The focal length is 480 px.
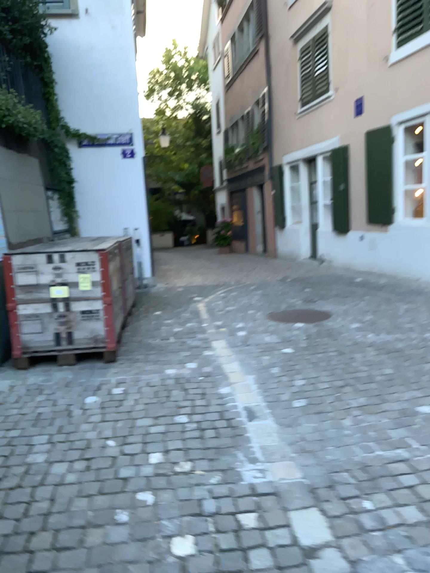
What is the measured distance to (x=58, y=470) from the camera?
234 cm

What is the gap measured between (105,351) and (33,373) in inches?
22.9

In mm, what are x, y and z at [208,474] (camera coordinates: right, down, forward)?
(-27, 914, 2250)

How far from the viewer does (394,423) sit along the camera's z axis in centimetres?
262

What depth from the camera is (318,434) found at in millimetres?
2578

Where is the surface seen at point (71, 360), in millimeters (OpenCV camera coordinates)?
(-1201, 676, 4035)

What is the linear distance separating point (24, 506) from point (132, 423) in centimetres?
82

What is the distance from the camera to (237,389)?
3258 millimetres

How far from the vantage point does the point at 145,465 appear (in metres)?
2.35

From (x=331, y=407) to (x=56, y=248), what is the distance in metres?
2.43

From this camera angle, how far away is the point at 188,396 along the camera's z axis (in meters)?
3.18

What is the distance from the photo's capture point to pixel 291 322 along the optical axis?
4.82m

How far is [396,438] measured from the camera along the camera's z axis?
2.46 metres

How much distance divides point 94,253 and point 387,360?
242cm

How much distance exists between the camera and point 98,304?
3.92 metres

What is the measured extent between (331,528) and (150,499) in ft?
2.52

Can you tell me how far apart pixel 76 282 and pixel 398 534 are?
115 inches

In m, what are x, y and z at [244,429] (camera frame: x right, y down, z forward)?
(0.17, 0.84, 2.68)
